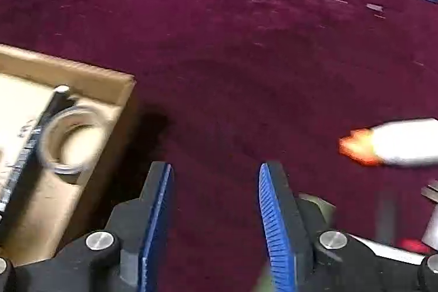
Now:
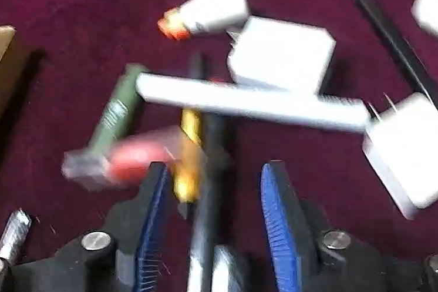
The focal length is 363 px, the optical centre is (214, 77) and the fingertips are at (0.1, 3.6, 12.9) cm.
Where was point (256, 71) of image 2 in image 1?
out of view
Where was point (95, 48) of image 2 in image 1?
[241, 135]
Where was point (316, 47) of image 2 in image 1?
out of view
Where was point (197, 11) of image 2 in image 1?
[394, 139]
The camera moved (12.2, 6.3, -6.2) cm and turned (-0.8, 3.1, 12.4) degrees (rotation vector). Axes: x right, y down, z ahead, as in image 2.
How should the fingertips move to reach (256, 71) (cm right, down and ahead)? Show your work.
Match in image 1: out of view, so can't triangulate
Depth by eye ~ 22.3 cm
Right of the camera = (x - centre x) * depth / focal length = (256 - 214) * 22.3 / 363 = 2.6 cm
Down from the camera = (y - centre y) * depth / focal length = (71 - 77) * 22.3 / 363 = -0.4 cm
Offset = (right, down, depth) - fingertips = (2.6, -0.4, 22.3) - (0.1, 3.6, 12.9) = (2.5, -4.0, 9.4) cm
Is that point where the fingertips would close? no
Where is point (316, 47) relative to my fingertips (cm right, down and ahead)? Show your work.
Match in image 1: out of view, so can't triangulate
Depth by eye ~ 22.1 cm
Right of the camera ~ 6.4 cm
Down from the camera ~ -1.9 cm
Offset = (right, down, depth) - fingertips = (6.4, -1.9, 22.1) - (0.1, 3.6, 12.9) = (6.3, -5.5, 9.2) cm
Is that point where the fingertips would close? no
